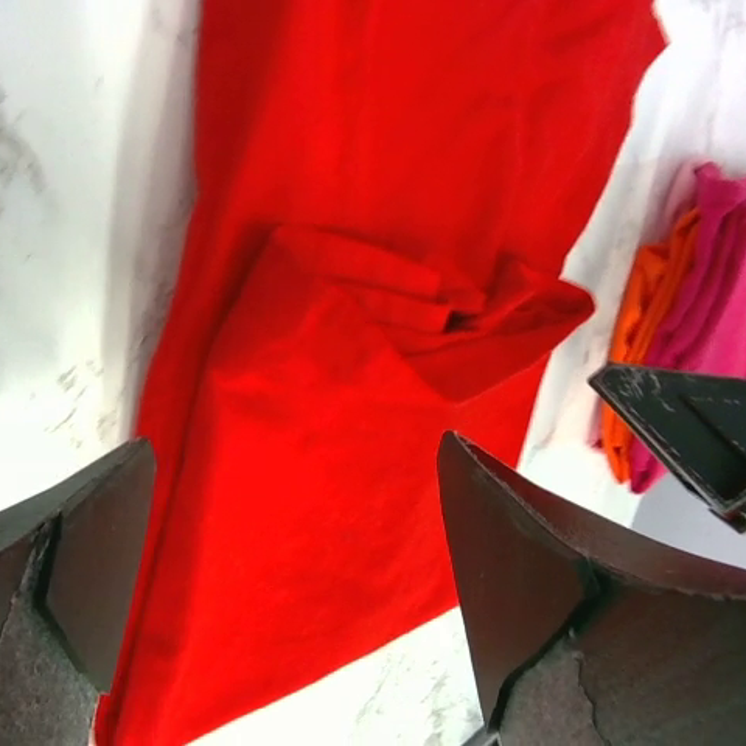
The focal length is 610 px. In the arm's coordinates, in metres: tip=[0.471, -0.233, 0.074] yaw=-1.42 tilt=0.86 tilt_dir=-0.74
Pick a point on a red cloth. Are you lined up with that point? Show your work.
Red cloth: pixel (403, 159)
Spot straight below the gripper: (183, 391)
Offset right in the picture ≈ 0.094 m
Offset up in the picture ≈ 0.064 m
Picture right, in the arm's axes = (cos(yaw), sin(yaw)) = (cos(-1.42), sin(-1.42)) = (0.150, -0.989)
Picture up, in the arm's axes = (-sin(yaw), cos(yaw)) = (0.989, 0.150)
Move = offset right × picture right + offset up × picture up = 0.094 × (0.150, -0.989) + 0.064 × (0.989, 0.150) = (0.077, -0.083) m
Target = tip + move = (0.471, -0.233) + (0.077, -0.083) = (0.548, -0.316) m
Distance to move = √(0.077² + (-0.083)²) = 0.113 m
Lined up (within 0.02 m)? 0.113 ≥ 0.02, so no
